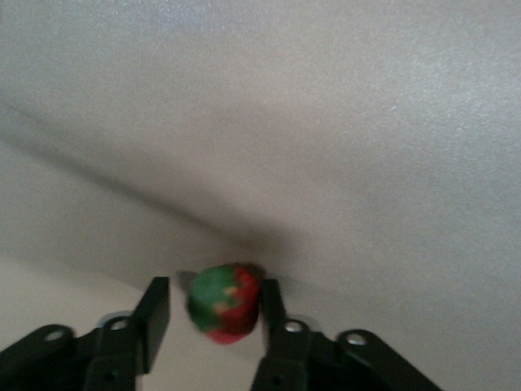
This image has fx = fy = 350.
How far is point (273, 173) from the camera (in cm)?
14.7
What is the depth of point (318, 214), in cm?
15.0
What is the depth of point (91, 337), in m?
0.116
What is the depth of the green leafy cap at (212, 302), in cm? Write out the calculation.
Actual size ≈ 2.5 cm
Edge pixels: (209, 268), (215, 328)
Size in the image = √((215 − 209)² + (328 − 268)²) = 60 px
Distance = focal length × actual size ÷ size in the image = 350 × 2.5 ÷ 60 = 14.6 cm
